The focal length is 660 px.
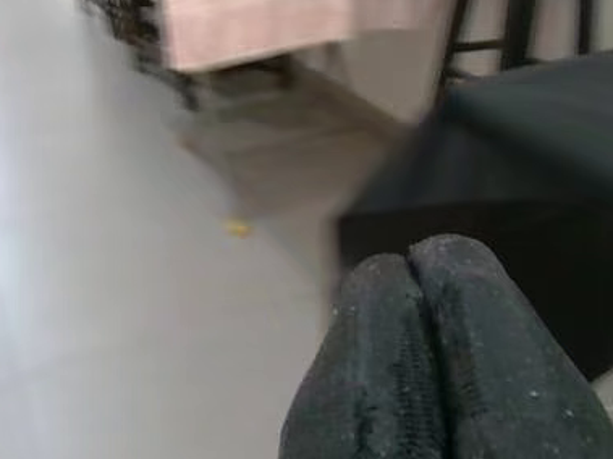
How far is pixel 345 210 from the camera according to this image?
20.55 inches

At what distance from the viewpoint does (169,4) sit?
1.076m

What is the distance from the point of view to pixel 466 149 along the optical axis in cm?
43.7

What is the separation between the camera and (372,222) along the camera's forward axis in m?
0.510

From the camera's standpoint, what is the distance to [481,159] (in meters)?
0.430

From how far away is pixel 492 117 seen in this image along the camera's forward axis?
1.364 feet
